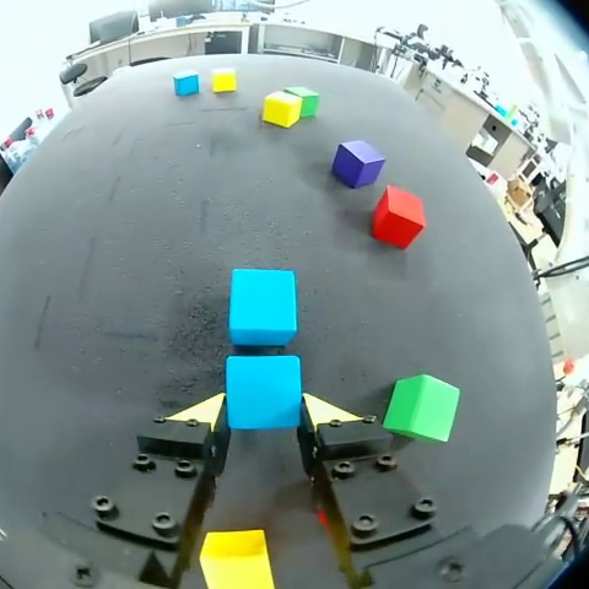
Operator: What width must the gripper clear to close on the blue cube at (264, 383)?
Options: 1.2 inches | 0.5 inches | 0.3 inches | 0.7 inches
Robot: 1.2 inches
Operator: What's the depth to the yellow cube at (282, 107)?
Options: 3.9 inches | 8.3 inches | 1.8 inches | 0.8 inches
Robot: 8.3 inches
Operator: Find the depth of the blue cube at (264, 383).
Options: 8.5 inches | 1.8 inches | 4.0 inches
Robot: 4.0 inches
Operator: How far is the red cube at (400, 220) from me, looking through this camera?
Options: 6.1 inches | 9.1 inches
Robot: 6.1 inches
